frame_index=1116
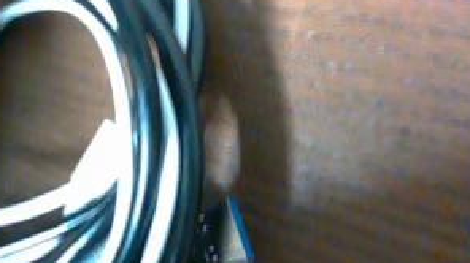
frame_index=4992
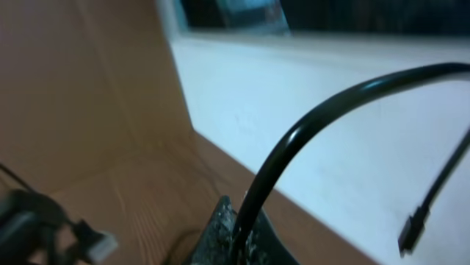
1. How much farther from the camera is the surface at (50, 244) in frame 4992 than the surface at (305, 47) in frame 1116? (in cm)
15.8
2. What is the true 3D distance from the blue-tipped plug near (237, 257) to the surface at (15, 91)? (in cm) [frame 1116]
7.9
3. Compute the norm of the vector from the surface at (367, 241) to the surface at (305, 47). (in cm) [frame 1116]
3.9
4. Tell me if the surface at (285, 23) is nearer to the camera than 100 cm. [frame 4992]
yes
